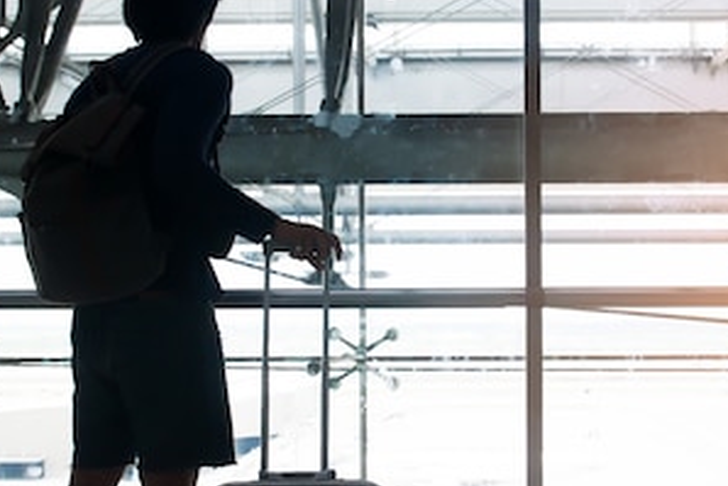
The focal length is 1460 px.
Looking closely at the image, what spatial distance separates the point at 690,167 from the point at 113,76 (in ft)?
4.46

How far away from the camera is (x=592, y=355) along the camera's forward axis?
3.16m

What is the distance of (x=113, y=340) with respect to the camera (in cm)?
231

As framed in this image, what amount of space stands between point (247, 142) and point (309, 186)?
0.17 meters

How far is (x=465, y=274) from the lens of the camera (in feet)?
9.33

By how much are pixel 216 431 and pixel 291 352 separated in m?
0.91

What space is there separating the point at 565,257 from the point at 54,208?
105 centimetres

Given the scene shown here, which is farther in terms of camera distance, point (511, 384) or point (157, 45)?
point (511, 384)

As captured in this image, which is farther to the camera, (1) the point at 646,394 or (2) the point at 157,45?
(1) the point at 646,394

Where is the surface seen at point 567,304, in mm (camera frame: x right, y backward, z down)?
(379, -2696, 113)

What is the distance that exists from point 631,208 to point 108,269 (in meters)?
1.23

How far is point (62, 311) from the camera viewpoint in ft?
9.94

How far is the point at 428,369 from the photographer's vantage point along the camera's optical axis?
307 centimetres

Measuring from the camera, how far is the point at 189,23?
237 cm

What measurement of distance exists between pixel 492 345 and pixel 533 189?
1.24 ft

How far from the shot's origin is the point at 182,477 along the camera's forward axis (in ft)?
7.51

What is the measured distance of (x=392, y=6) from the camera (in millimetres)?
3268

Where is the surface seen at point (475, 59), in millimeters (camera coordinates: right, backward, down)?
(233, -3063, -383)

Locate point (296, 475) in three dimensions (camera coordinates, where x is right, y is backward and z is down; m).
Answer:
(-0.10, -2.26, 0.36)

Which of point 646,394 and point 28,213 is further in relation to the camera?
point 646,394

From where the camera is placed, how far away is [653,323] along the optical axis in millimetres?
2959
